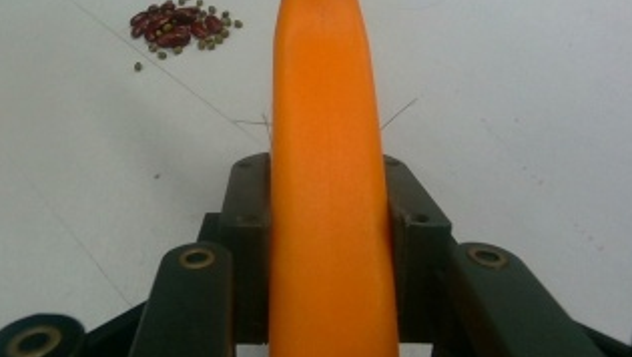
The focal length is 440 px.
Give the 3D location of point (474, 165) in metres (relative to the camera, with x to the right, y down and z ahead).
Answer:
(0.074, -0.006, 0.213)

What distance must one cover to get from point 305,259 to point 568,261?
151 millimetres

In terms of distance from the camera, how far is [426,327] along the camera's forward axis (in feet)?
0.27

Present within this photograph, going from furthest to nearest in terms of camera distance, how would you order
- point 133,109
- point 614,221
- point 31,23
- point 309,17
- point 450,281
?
point 31,23
point 133,109
point 614,221
point 309,17
point 450,281

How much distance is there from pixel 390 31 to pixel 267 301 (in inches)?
8.89

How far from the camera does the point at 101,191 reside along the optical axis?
19.5 cm

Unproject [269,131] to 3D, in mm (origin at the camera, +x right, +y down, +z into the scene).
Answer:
(-24, -24, 220)

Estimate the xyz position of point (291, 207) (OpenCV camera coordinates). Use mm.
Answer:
(-5, 6, 84)

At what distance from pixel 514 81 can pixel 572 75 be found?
0.03m

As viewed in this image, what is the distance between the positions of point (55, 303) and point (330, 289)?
141 mm

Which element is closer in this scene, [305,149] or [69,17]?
[305,149]

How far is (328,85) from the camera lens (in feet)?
0.31

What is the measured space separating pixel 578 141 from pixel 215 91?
18.5cm

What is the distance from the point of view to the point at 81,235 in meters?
0.18

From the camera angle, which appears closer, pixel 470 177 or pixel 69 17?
pixel 470 177

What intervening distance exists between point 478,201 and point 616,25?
0.17m

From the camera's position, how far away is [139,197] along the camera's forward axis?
0.19m

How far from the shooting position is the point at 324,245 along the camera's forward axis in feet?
0.27

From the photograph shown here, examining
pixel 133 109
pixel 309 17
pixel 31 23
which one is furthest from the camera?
pixel 31 23

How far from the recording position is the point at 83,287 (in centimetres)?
17.0

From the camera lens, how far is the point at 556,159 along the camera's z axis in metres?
0.22

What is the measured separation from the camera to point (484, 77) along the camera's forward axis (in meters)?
0.25

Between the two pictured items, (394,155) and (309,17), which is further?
(394,155)
